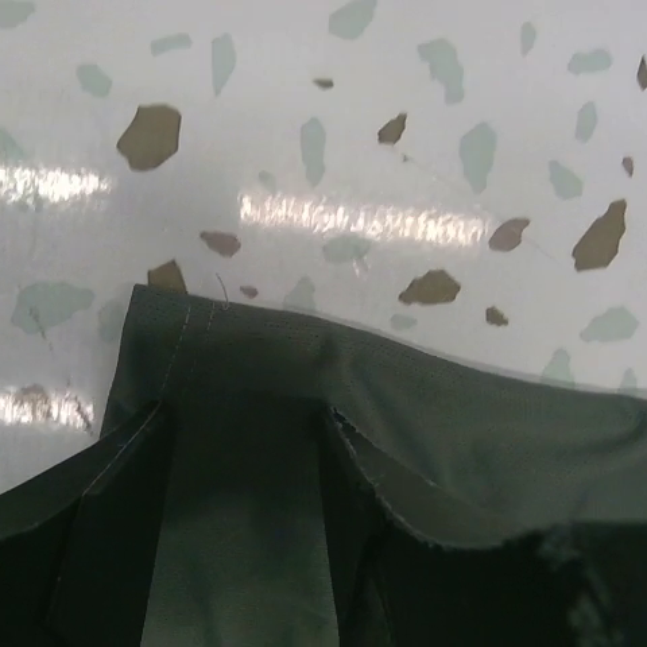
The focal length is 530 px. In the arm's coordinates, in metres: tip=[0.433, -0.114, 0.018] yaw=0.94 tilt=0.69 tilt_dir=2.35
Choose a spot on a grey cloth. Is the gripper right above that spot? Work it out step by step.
Grey cloth: at (477, 457)
Spot straight below the gripper: (241, 407)
Gap right in the image ≈ 0.076 m
Gap up in the image ≈ -0.019 m
Image right, in the arm's axes = (cos(yaw), sin(yaw)) = (cos(0.94), sin(0.94)) = (0.590, 0.808)
Image up, in the arm's axes = (-sin(yaw), cos(yaw)) = (-0.808, 0.590)
Move = gap right × image right + gap up × image up = 0.076 × (0.590, 0.808) + (-0.019) × (-0.808, 0.590) = (0.060, 0.050) m
New position = tip + move = (0.433, -0.114) + (0.060, 0.050) = (0.493, -0.064) m
Length of the move = √(0.060² + 0.050²) = 0.078 m
Lined up (within 0.02 m)? 0.078 ≥ 0.02, so no
